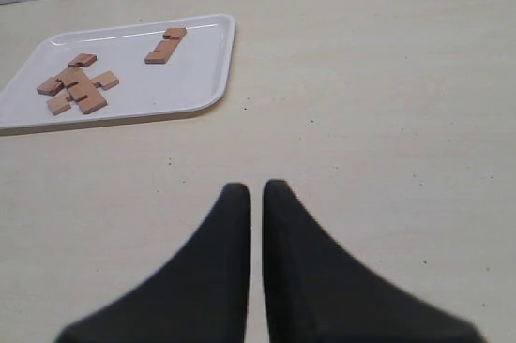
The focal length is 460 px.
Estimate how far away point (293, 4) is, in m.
0.585
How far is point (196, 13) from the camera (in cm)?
60.8
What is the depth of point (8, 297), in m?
0.304
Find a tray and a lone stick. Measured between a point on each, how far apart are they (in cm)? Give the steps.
Tray: at (198, 80), depth ≈ 47.8 cm
Lone stick: at (166, 46), depth ≈ 53.2 cm
Gap across the image ≈ 5.9 cm
Depth gap = 53.2 - 47.8 = 5.4 cm
Total distance = sqrt(gap across the image^2 + depth gap^2) = sqrt(5.9^2 + 5.4^2) = 8.0 cm
